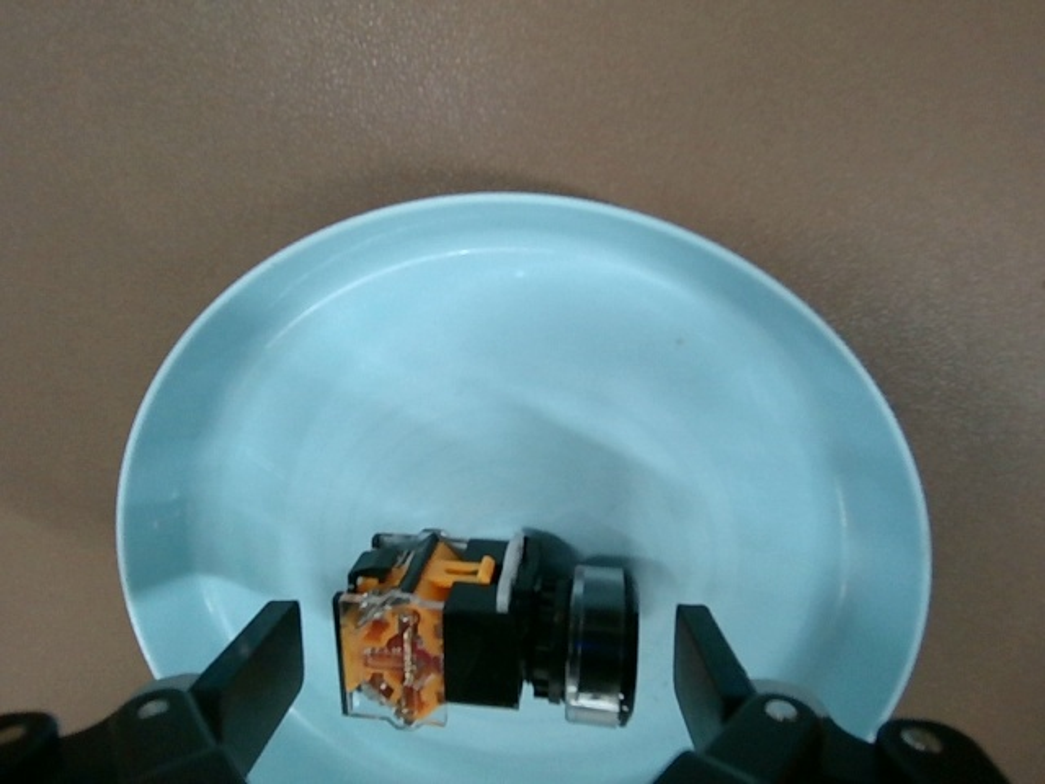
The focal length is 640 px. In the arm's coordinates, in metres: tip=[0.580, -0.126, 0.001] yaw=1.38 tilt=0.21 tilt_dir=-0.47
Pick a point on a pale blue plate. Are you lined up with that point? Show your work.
Pale blue plate: pixel (490, 327)
Going straight down, the gripper lands at: (488, 638)
Offset right in the image ~ 0.004 m
Offset up in the image ~ 0.081 m
Image right, in the arm's axes = (cos(yaw), sin(yaw)) = (cos(1.38), sin(1.38)) = (0.190, 0.982)
Image up, in the arm's axes = (-sin(yaw), cos(yaw)) = (-0.982, 0.190)
Move = offset right * image right + offset up * image up = 0.004 * (0.190, 0.982) + 0.081 * (-0.982, 0.190) = (-0.079, 0.019) m
New position = tip + move = (0.580, -0.126) + (-0.079, 0.019) = (0.501, -0.107) m
Length of the move = sqrt((-0.079)**2 + 0.019**2) = 0.081 m
Lined up (within 0.02 m)? 0.081 >= 0.02, so no
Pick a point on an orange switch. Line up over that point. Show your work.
Orange switch: pixel (482, 629)
Going straight down, the gripper lands at: (488, 638)
Offset right in the image ~ 0.003 m
Offset up in the image ~ 0.021 m
Image right, in the arm's axes = (cos(yaw), sin(yaw)) = (cos(1.38), sin(1.38)) = (0.190, 0.982)
Image up, in the arm's axes = (-sin(yaw), cos(yaw)) = (-0.982, 0.190)
Move = offset right * image right + offset up * image up = 0.003 * (0.190, 0.982) + 0.021 * (-0.982, 0.190) = (-0.020, 0.007) m
New position = tip + move = (0.580, -0.126) + (-0.020, 0.007) = (0.560, -0.119) m
Length of the move = sqrt((-0.020)**2 + 0.007**2) = 0.021 m
Lined up to begin with (within 0.02 m)? 0.021 >= 0.02, so no
